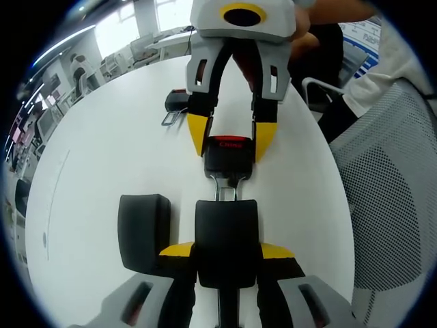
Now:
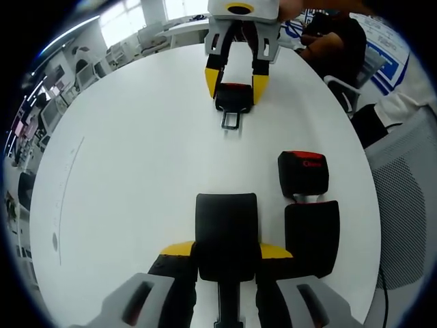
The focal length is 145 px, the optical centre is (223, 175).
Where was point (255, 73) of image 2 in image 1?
moved
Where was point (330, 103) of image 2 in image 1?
[289, 100]
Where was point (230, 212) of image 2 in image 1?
[134, 207]
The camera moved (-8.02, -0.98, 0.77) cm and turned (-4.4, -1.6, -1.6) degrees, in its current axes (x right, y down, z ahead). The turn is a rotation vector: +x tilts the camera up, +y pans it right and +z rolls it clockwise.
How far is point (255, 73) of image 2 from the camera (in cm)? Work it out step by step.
In image 1: it moved, so can't triangulate
Depth ≈ 15.4 cm
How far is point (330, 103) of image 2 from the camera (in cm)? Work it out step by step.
In image 1: (289, 100)
Lens distortion: too large to triangulate
Depth ≈ 20.5 cm
